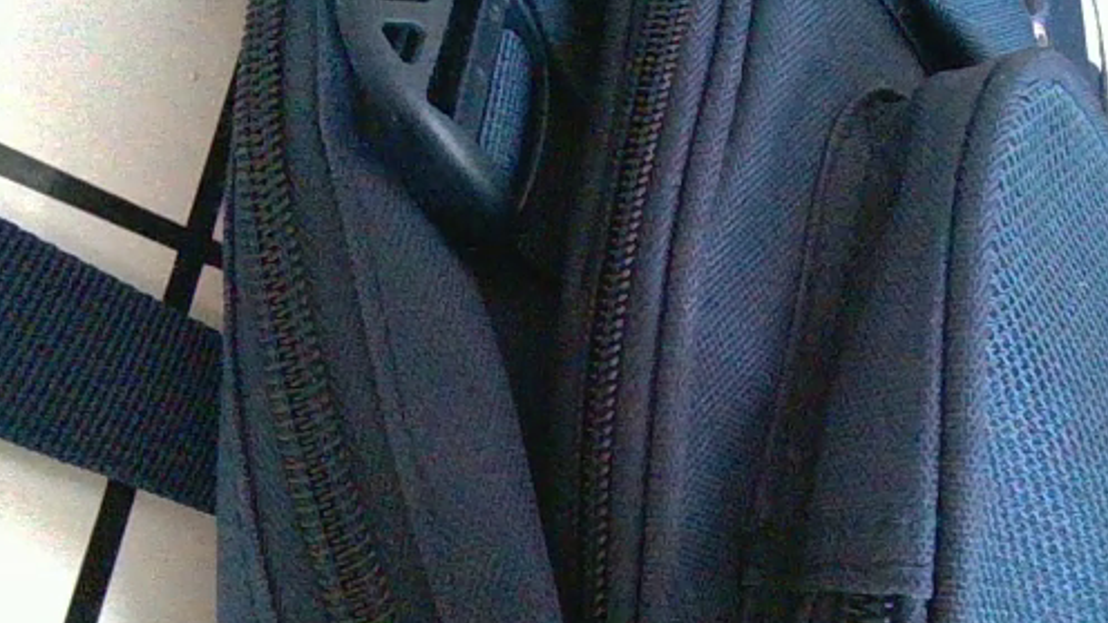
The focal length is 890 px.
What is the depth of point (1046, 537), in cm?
11.8
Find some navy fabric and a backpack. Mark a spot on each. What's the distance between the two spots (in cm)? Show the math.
Navy fabric: pixel (54, 358), depth ≈ 11.0 cm
Backpack: pixel (704, 336), depth ≈ 10.7 cm
Gap in the image plane ≈ 8.1 cm
Depth gap = 11.0 − 10.7 = 0.3 cm
Straight-line distance = √(gap in the image plane² + depth gap²) = √(8.1² + 0.3²) = 8.1 cm
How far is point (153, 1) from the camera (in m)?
0.126
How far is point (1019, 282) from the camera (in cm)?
11.5
